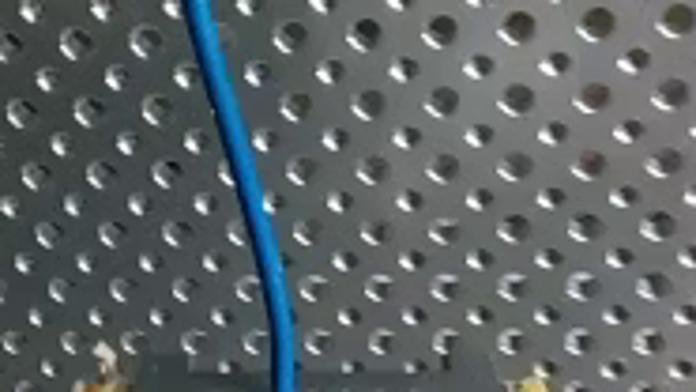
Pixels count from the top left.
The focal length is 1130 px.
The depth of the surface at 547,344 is 13.8 in.
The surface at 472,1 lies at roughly 12.0 in from the camera.
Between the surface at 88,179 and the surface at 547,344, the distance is 5.8 in.
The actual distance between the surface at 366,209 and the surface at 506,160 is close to 1.7 in.
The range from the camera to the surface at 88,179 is 13.2 in.
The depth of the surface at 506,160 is 12.9 in.
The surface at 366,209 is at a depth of 13.1 in.
